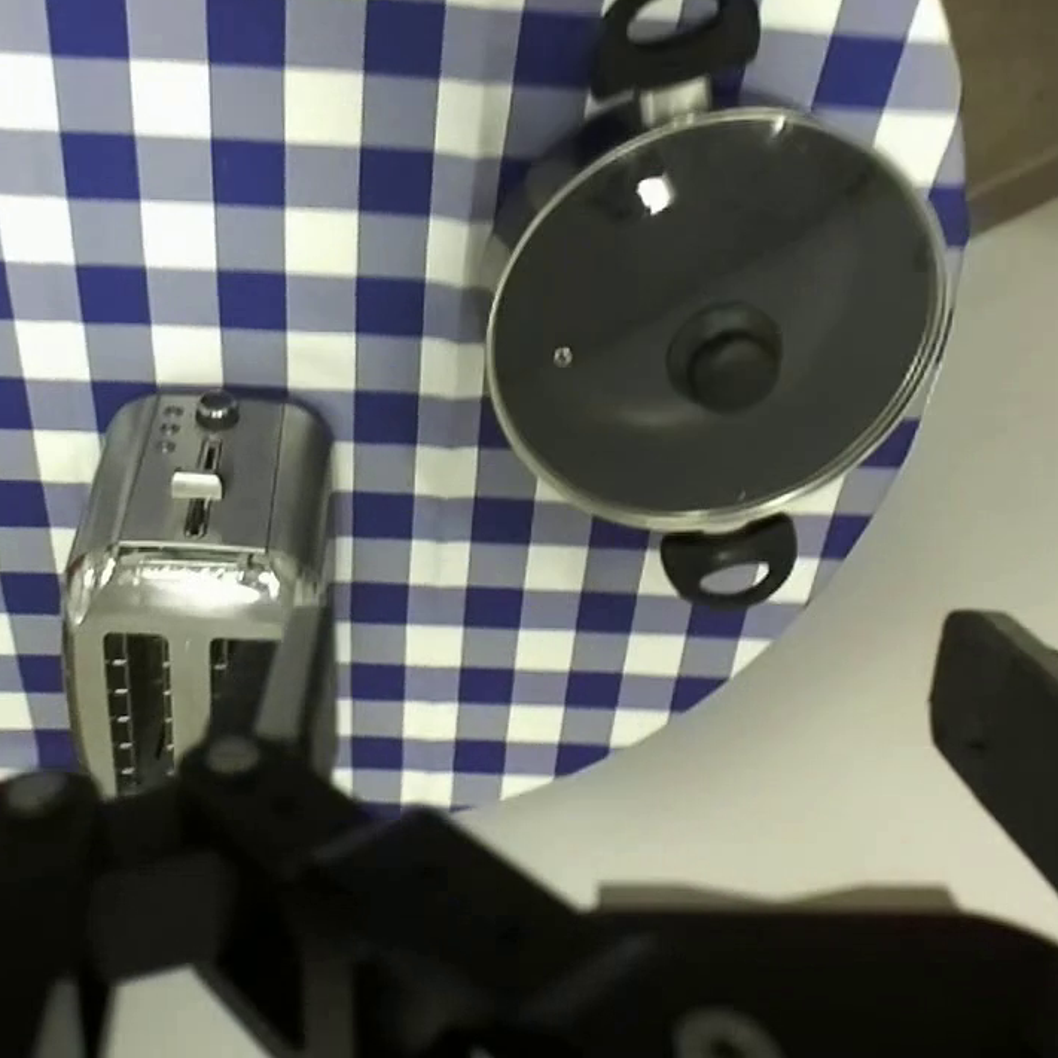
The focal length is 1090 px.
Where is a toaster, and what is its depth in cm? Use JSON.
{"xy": [203, 539], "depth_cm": 59.5}
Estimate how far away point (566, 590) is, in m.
0.809
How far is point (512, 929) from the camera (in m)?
0.085
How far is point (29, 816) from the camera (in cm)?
10.2
